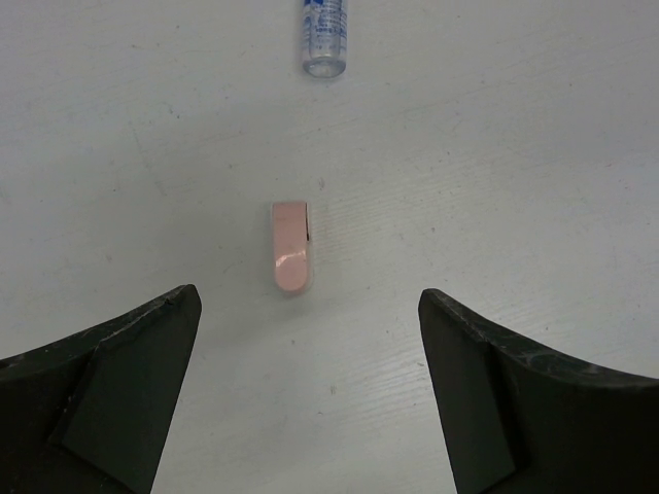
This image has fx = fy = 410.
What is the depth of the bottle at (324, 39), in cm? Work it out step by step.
Physical span ≈ 3.2 cm
Endpoints: (302, 39), (346, 39)
Span in the image = 346 - 302 = 44 px
Distance = focal length × physical span / span in the image = 410 × 3.2 / 44 = 29.8 cm
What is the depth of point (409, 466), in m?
0.29
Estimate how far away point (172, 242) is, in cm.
30.0
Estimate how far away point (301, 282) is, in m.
0.26
